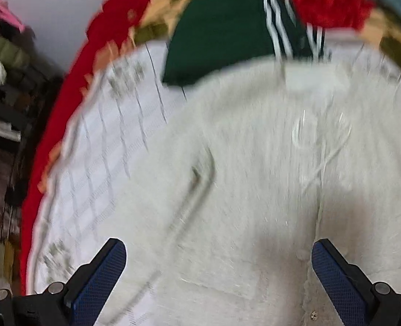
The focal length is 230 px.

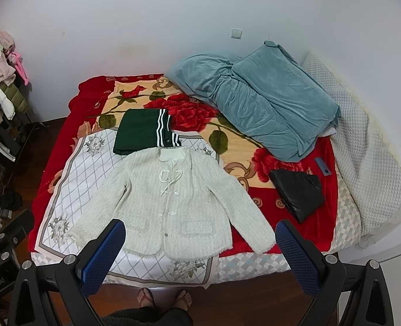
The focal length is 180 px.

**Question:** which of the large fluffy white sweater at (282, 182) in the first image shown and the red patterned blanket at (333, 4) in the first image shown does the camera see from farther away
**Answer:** The red patterned blanket.

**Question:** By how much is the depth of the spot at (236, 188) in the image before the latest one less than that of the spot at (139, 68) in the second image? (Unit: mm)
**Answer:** 916 mm.

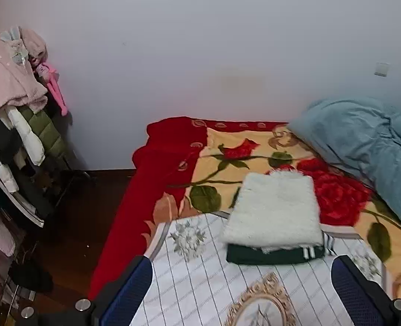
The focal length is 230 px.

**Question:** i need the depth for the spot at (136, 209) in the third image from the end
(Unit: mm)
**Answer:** 400 mm.

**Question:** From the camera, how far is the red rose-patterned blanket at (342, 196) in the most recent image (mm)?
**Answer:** 766 mm.

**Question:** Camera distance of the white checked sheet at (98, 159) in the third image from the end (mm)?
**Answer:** 484 mm.

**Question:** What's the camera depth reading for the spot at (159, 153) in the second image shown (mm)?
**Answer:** 874 mm.

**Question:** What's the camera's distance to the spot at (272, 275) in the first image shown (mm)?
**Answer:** 276 mm.

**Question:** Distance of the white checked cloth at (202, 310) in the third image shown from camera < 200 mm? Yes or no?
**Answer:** No.

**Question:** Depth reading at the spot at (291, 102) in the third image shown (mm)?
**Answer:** 1120 mm.

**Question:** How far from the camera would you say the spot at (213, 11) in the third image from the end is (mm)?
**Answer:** 447 mm.

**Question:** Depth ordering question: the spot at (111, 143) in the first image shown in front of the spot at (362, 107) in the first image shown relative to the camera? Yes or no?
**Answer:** No.

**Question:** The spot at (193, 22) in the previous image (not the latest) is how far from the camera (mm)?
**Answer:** 996 mm.

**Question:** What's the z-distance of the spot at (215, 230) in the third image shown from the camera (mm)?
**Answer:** 760 mm.

